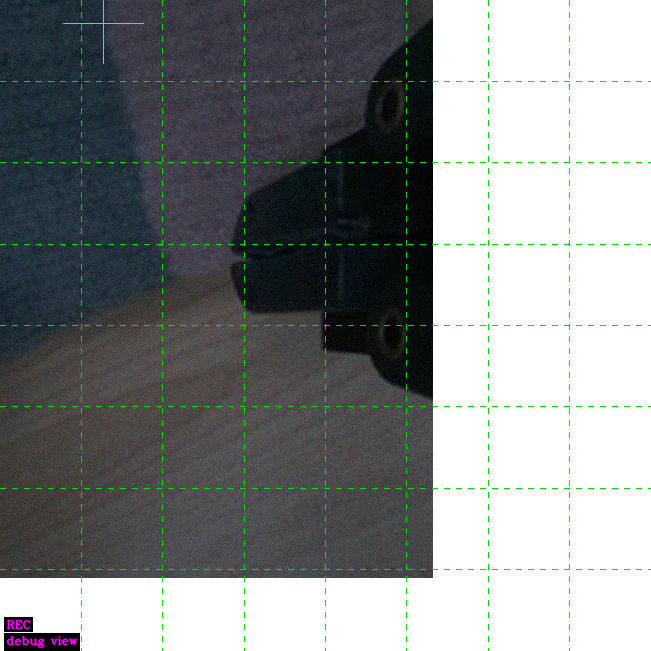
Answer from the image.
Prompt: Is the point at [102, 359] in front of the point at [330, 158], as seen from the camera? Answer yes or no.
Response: no

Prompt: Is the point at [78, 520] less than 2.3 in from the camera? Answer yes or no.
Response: no

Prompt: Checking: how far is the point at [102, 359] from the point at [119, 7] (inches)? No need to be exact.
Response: 3 in

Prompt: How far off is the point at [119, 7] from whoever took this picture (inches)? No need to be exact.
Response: 4 in

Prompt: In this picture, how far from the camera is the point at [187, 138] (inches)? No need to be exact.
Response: 4 in

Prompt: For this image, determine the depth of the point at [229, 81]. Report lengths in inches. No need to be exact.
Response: 4 in

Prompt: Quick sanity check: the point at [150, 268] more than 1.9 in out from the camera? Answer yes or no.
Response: yes

